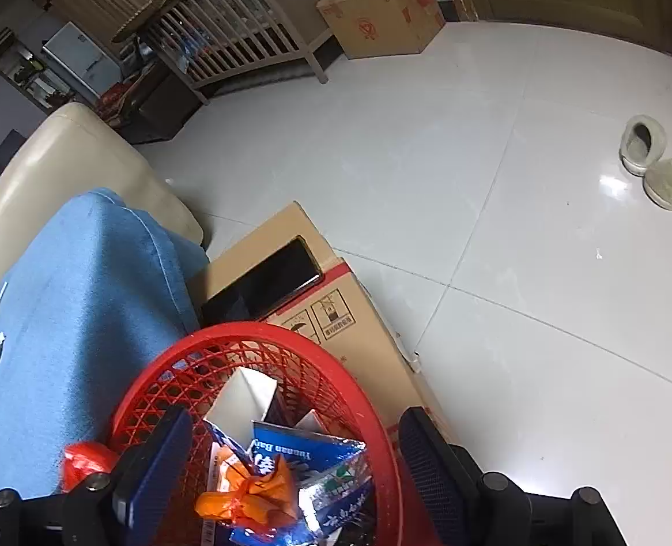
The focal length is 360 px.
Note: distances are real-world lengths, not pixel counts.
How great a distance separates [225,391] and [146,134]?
281.0 centimetres

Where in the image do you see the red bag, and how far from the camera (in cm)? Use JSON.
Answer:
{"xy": [88, 462], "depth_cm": 13.6}

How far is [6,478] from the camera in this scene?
19.7 cm

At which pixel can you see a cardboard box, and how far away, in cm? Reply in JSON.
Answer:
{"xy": [344, 323], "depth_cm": 35.7}

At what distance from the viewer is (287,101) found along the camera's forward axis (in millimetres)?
1722

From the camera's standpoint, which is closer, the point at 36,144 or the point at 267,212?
the point at 36,144

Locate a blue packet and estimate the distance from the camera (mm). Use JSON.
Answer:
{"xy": [321, 462], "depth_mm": 191}

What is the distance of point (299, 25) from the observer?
1420 mm

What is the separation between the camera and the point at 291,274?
0.41 m

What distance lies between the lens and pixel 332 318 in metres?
0.37

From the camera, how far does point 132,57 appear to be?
107.28 inches

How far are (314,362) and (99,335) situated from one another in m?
0.20

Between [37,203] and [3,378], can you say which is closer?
[3,378]

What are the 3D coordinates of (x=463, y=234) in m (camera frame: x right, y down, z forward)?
(0.325, -0.103, 0.866)

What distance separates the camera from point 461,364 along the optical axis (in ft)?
2.30

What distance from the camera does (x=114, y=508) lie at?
0.06 m

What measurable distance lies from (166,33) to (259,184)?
1.45 meters

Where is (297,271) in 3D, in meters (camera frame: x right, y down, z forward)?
(-0.045, -0.002, 0.408)

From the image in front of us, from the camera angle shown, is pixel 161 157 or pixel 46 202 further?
pixel 161 157

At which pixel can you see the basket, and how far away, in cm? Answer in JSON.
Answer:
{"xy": [264, 332], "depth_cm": 21.8}

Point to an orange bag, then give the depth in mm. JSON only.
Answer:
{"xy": [252, 502], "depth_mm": 162}

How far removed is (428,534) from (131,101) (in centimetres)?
275.8
